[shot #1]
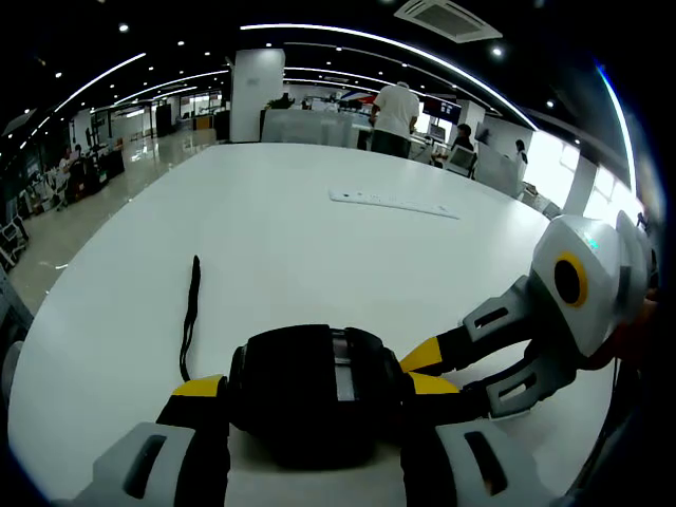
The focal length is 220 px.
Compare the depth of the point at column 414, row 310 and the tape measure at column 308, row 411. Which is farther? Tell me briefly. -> The point at column 414, row 310, I'd say.
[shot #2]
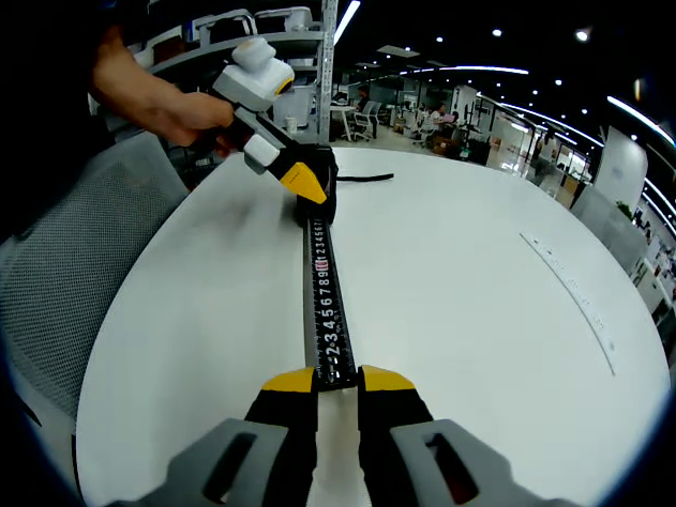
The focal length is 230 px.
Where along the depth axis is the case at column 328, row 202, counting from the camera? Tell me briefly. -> About 24.0 centimeters.
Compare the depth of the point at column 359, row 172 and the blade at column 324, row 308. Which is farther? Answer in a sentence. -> The point at column 359, row 172, it's more distant.
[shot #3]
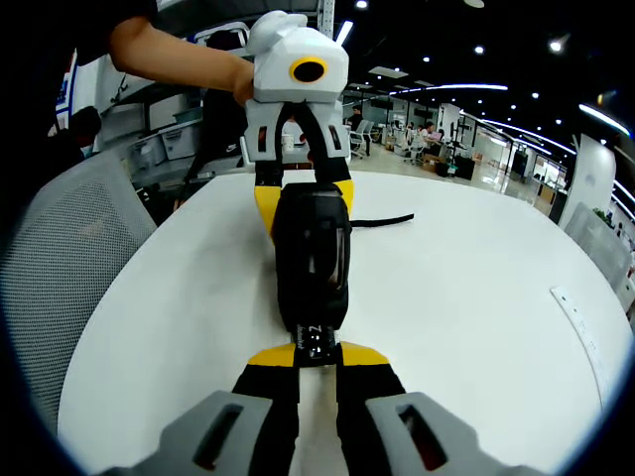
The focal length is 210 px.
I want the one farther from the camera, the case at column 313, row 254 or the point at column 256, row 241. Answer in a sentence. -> The more distant is the point at column 256, row 241.
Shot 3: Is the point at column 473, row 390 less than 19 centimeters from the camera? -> Yes.
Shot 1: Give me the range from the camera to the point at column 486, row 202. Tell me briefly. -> 64.5 centimeters.
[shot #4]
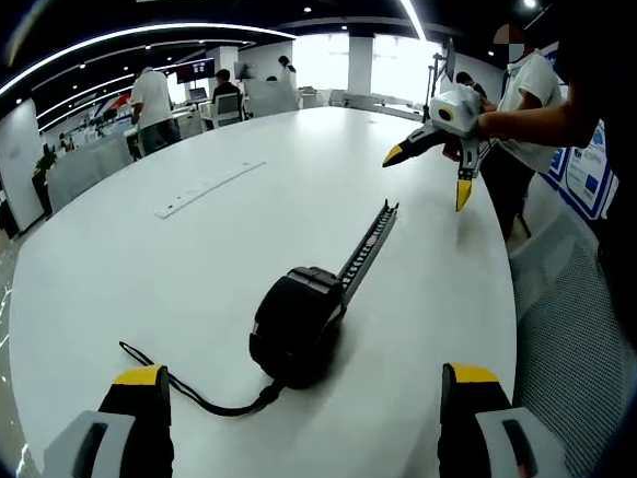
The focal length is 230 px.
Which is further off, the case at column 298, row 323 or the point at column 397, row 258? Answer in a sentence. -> The point at column 397, row 258 is deeper.
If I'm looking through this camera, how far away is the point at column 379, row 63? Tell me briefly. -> 414.6 centimeters, roughly.
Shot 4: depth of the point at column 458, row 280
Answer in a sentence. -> The point at column 458, row 280 sits about 26.5 centimeters away.
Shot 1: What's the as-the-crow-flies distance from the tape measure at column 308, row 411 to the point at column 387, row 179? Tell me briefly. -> Best guess: 59.3 centimeters.
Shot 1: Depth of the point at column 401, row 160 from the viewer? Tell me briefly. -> Close to 86.1 centimeters.
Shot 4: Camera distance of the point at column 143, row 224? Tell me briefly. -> Looks like 34.2 centimeters.
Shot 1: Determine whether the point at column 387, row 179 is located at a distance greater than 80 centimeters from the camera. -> No.
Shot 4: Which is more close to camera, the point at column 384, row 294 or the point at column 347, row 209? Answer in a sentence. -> The point at column 384, row 294 is in front.
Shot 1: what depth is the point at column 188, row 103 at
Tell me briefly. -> About 368.4 centimeters.
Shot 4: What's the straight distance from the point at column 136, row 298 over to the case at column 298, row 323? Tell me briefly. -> Somewhere around 23.5 centimeters.
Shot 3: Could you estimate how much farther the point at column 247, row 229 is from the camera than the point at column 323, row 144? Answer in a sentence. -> It's 8.3 centimeters deeper.
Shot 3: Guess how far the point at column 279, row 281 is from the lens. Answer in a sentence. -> I'd estimate 13.0 centimeters.
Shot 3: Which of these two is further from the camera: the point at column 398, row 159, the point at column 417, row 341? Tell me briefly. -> The point at column 398, row 159, I'd say.
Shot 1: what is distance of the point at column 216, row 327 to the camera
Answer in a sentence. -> The depth is 17.0 centimeters.
